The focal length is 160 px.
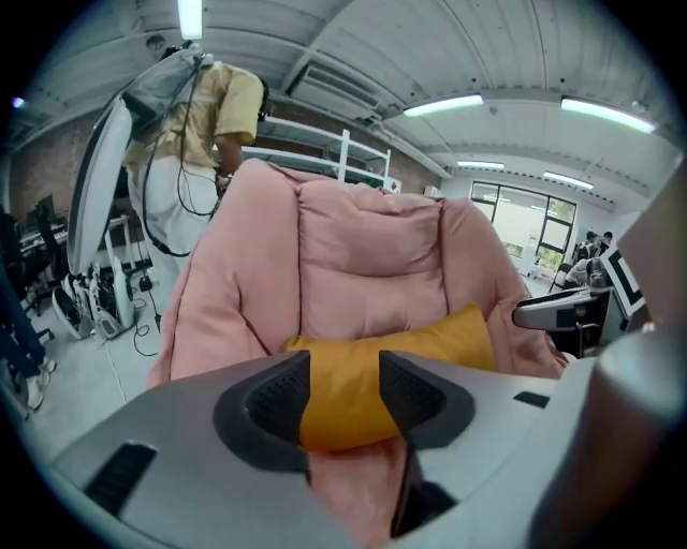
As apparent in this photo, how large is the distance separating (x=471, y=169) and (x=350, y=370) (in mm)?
6712

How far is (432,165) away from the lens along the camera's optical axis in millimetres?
4006

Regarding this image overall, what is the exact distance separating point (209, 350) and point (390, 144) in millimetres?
4484

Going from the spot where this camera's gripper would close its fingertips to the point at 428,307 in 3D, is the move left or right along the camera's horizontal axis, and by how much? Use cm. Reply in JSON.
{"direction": "right", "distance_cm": 18.3}

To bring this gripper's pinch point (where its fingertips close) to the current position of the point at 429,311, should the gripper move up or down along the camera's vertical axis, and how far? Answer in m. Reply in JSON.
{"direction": "down", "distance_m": 0.038}

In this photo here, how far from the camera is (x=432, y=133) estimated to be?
277.4cm

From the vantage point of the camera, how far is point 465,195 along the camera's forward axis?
4.451 meters

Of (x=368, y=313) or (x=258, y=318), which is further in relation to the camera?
(x=368, y=313)

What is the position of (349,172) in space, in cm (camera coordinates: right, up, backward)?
(6.3, 166.3, -244.8)

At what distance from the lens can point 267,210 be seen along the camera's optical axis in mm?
239

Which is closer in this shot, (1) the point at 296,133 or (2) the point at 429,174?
(1) the point at 296,133

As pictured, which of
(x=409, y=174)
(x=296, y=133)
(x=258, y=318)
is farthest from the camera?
(x=409, y=174)

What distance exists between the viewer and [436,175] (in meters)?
4.673

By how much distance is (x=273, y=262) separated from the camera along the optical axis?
0.229 m

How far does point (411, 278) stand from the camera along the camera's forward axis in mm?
365

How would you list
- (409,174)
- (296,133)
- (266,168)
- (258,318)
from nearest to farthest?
(258,318)
(266,168)
(296,133)
(409,174)

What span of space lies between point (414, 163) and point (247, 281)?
17.343ft

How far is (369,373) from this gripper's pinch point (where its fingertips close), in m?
0.114

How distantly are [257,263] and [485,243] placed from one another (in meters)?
0.479

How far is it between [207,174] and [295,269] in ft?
1.637

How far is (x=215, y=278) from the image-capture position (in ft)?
0.530

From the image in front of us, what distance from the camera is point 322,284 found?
1.005ft

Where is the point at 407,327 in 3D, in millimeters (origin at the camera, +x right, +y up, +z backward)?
(135, -122, -333)

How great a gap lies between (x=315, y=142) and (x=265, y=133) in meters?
0.770

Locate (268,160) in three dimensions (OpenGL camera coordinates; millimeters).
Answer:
(-1084, 1583, -1904)

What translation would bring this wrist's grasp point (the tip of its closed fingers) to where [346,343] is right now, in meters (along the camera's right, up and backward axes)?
(-0.007, -0.054, -0.119)

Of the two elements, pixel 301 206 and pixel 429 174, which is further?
pixel 429 174
